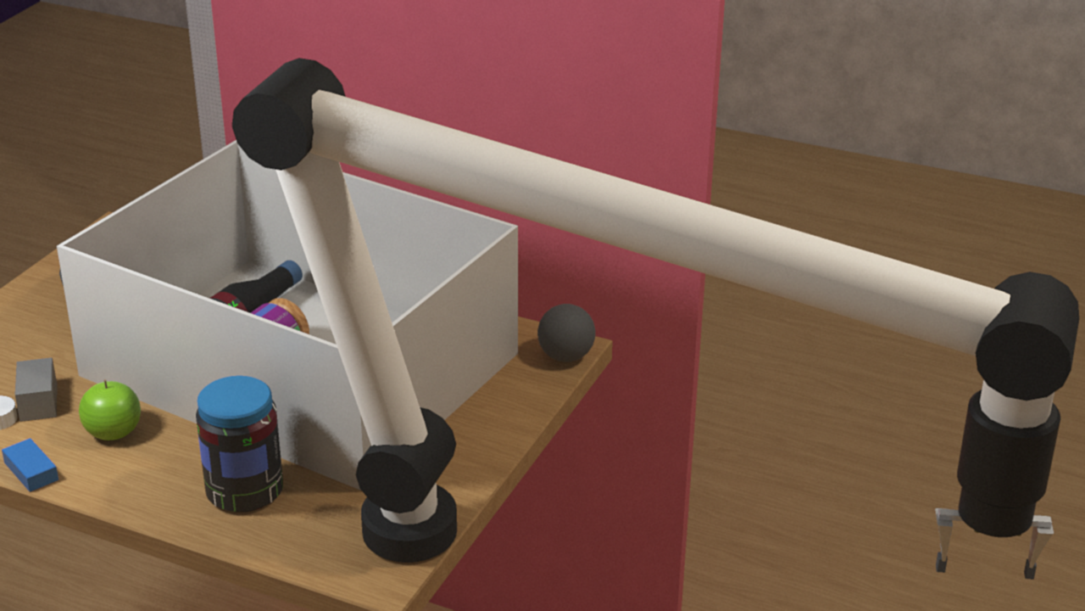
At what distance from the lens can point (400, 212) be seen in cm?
192.5

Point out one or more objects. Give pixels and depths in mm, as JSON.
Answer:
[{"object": "block", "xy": [36, 389], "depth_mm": 1803}, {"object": "ball", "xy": [566, 333], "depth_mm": 1880}]

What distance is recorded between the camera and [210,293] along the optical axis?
2.037 metres

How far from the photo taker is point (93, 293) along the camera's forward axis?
5.921 feet

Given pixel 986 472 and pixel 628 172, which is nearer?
pixel 986 472

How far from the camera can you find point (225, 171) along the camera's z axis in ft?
6.597

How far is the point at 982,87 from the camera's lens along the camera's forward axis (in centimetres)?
394.8

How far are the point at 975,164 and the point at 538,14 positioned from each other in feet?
7.205

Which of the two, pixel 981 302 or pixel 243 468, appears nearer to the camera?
pixel 981 302

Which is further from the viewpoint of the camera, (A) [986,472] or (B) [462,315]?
(B) [462,315]

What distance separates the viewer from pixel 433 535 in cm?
161.5

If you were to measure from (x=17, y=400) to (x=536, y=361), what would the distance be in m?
0.574

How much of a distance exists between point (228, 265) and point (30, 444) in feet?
1.315

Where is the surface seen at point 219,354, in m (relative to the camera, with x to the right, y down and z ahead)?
(-0.337, 0.051, 1.740)

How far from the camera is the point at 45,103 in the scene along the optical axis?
4.358 m

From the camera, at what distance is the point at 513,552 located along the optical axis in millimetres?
2624

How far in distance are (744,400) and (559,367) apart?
4.592ft

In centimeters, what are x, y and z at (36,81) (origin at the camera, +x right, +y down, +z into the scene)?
(-135.5, -59.8, 446.8)
